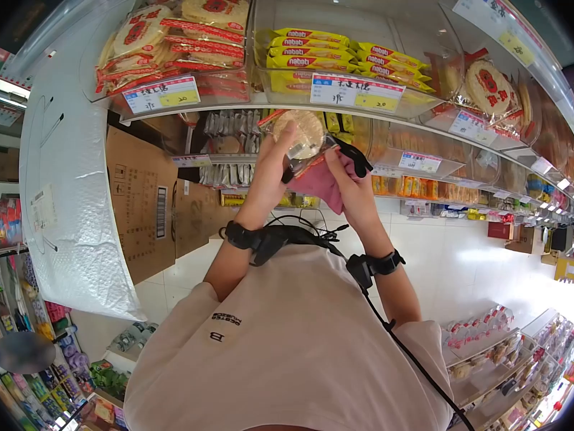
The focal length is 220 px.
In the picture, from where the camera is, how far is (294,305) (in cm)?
31.0

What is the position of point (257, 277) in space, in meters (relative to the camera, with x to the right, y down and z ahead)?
(-0.053, 0.112, 0.383)

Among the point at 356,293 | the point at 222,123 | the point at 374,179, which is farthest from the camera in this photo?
the point at 374,179

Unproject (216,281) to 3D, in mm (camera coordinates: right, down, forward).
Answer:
(-123, 116, 361)

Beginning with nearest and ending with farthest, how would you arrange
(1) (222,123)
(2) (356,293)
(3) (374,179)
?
(2) (356,293) → (1) (222,123) → (3) (374,179)

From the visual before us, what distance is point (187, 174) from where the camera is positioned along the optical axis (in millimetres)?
651

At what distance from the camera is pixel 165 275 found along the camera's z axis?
1.566m

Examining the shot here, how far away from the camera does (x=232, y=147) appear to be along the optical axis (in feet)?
2.339

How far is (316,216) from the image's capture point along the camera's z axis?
154.9 centimetres

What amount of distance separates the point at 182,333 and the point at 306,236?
1.384 ft

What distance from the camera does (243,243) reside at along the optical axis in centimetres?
34.5

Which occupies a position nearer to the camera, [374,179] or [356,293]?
[356,293]

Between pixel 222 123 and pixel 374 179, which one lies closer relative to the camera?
pixel 222 123

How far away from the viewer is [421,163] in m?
0.398

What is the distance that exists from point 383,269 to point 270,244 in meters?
0.202

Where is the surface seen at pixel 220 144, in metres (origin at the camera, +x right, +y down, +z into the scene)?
(-0.225, -0.240, 0.694)

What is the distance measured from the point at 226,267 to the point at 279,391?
233 mm

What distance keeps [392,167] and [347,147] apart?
0.242 meters

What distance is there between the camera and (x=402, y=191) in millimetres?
801

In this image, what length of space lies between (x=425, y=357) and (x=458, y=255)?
189.5 cm

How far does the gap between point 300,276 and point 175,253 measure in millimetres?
410

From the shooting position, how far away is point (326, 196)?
1.202 feet
